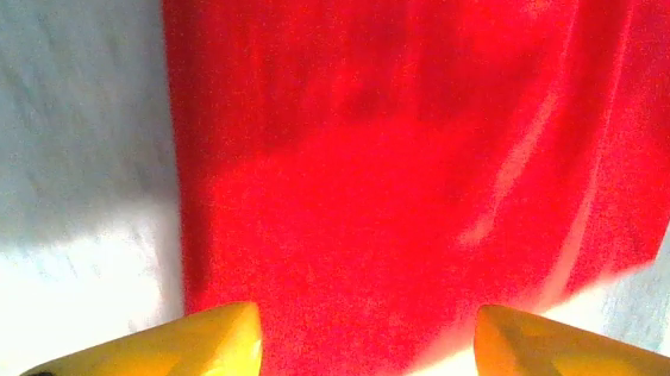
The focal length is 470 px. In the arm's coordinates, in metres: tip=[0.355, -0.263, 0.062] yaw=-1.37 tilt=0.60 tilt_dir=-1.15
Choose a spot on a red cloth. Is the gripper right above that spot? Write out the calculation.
Red cloth: at (446, 82)
Spot straight below the gripper: (277, 236)
Error right in the picture ~ 0.057 m
Error up in the picture ~ 0.036 m
Picture right, in the arm's axes = (cos(yaw), sin(yaw)) = (cos(-1.37), sin(-1.37)) = (0.199, -0.980)
Picture up, in the arm's axes = (-sin(yaw), cos(yaw)) = (0.980, 0.199)
Move = error right * picture right + error up * picture up = 0.057 * (0.199, -0.980) + 0.036 * (0.980, 0.199) = (0.047, -0.049) m
Goal = tip + move = (0.355, -0.263) + (0.047, -0.049) = (0.402, -0.312) m
Distance to move = sqrt(0.047**2 + (-0.049)**2) = 0.068 m
Lined up (within 0.02 m)? 0.068 >= 0.02, so no
